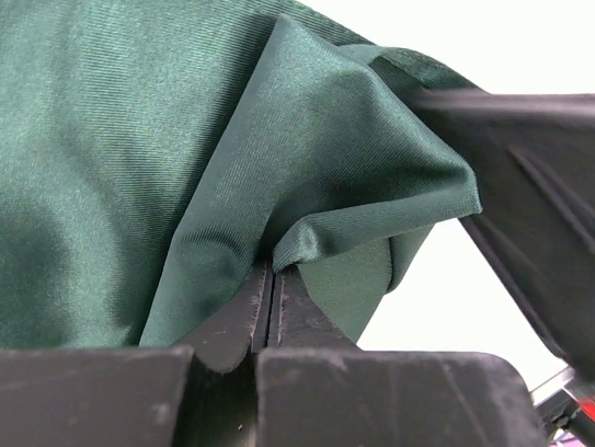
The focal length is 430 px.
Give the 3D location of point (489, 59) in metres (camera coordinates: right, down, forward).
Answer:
(0.072, -0.061, 0.160)

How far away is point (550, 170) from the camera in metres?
0.104

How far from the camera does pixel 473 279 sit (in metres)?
0.236

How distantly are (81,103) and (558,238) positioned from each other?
0.399ft

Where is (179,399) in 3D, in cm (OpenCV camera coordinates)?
(-1.0, 1.5, 3.7)

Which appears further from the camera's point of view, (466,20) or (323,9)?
(466,20)

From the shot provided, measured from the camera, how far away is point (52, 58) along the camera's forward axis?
9.5cm

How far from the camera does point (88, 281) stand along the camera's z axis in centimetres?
12.6

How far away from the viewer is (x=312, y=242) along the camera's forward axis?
0.431ft

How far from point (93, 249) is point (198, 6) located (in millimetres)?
72

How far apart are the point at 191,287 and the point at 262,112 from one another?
5.8 centimetres

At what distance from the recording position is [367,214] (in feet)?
0.423

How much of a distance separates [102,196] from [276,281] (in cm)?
5.3

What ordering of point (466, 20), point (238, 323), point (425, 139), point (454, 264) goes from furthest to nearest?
point (454, 264)
point (466, 20)
point (425, 139)
point (238, 323)

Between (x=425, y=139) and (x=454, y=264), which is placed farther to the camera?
(x=454, y=264)

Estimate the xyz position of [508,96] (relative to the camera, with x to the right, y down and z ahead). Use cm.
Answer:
(5.6, -3.4, 11.3)

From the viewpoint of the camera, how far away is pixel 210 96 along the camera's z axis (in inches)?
4.56

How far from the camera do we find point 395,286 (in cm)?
17.4

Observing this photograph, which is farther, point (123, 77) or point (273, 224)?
point (273, 224)

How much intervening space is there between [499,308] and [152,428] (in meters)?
0.277

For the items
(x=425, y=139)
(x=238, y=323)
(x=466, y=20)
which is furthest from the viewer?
(x=466, y=20)

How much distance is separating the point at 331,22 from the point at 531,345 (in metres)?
0.309

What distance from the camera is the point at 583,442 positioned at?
437mm
